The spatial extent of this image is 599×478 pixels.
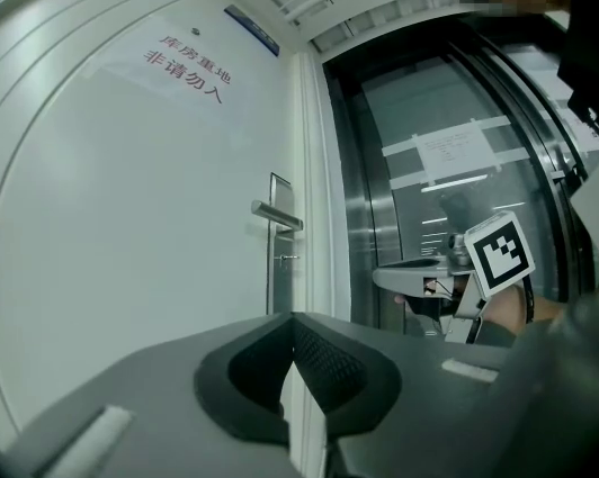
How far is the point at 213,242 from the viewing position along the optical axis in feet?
0.832

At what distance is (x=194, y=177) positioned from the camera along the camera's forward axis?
23.3 centimetres

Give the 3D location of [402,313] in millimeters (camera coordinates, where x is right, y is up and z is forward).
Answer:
(405, -296, 590)

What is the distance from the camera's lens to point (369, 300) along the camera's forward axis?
1.861 feet

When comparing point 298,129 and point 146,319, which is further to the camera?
point 298,129

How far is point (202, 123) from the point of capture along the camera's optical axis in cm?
24.2

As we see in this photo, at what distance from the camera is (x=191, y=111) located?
22.4 centimetres

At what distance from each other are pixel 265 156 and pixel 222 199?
167 mm

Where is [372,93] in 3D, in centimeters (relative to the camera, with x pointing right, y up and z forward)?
(46.0, 89.1, 80.1)

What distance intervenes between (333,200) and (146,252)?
0.537 meters

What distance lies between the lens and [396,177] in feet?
2.247

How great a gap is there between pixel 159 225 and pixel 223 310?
0.536ft

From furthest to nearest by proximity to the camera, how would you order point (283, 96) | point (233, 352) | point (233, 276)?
point (283, 96) → point (233, 276) → point (233, 352)

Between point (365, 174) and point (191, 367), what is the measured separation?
84.0 cm

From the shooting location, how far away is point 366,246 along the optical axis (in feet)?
1.991

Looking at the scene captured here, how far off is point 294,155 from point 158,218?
0.394 m

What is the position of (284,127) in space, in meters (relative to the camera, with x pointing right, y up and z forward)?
(-0.043, 0.331, 0.444)

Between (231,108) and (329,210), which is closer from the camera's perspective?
(231,108)

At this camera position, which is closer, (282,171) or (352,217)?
(282,171)

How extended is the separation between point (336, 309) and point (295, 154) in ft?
1.481

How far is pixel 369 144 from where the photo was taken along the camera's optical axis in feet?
2.509

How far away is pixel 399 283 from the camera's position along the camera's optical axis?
7.56 inches

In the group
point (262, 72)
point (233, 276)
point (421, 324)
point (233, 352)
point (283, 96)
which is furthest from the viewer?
point (421, 324)
